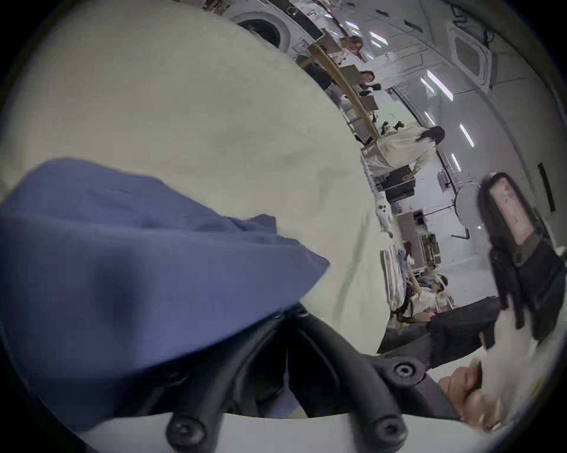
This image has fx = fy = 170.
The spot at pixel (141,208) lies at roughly 0.066m from the camera.
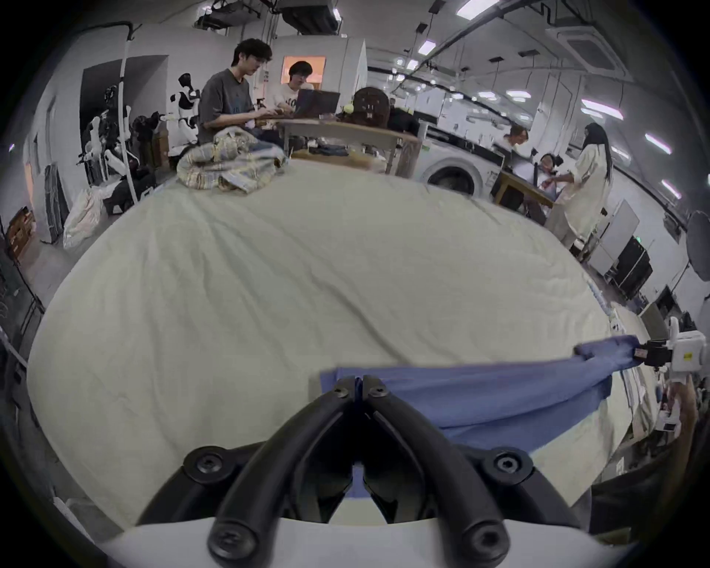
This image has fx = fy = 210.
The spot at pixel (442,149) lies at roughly 1.034m from the camera.
